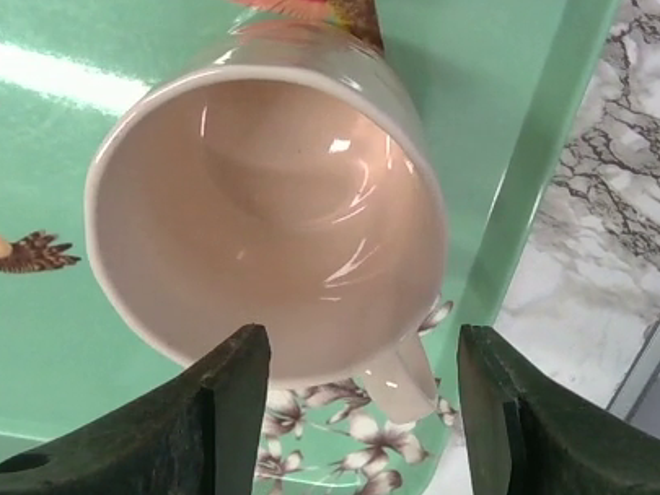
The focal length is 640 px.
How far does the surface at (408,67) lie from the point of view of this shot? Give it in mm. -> 223 mm
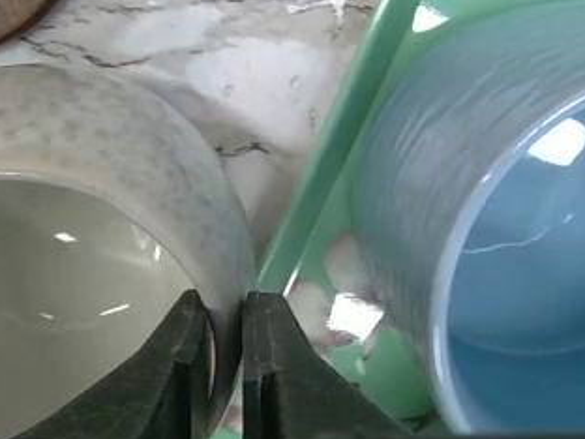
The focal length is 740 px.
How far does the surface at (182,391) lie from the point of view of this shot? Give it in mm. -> 98 mm
